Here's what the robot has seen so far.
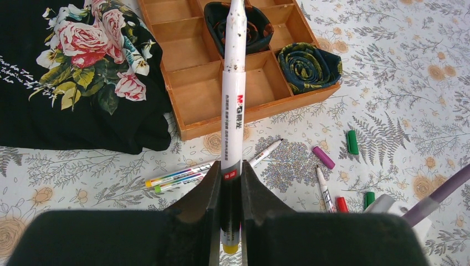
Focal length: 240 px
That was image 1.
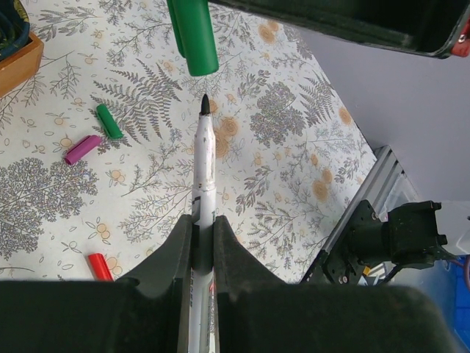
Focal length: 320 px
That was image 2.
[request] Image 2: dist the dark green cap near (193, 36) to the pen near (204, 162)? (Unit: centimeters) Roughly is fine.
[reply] Roughly 4 centimeters.
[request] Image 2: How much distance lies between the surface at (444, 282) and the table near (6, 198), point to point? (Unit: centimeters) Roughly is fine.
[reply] Roughly 86 centimeters.
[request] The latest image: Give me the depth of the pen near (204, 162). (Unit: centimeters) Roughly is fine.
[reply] Roughly 12 centimeters.
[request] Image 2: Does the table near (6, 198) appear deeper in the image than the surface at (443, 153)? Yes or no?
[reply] No.
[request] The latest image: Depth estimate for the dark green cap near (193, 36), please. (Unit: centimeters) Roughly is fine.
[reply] Roughly 10 centimeters.
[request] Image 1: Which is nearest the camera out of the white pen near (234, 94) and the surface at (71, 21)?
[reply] The white pen near (234, 94).
